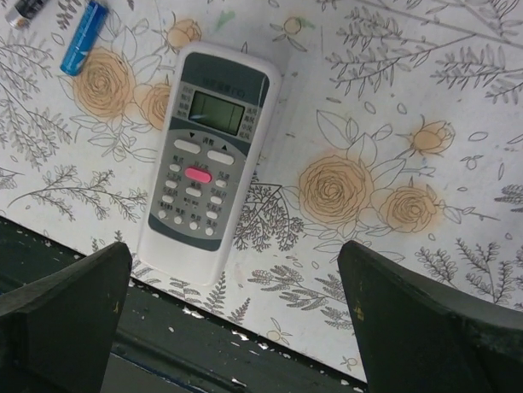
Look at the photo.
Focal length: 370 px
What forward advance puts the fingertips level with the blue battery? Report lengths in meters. 0.115 m
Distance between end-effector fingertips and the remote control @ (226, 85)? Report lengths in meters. 0.086 m
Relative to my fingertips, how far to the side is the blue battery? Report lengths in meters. left 0.085 m
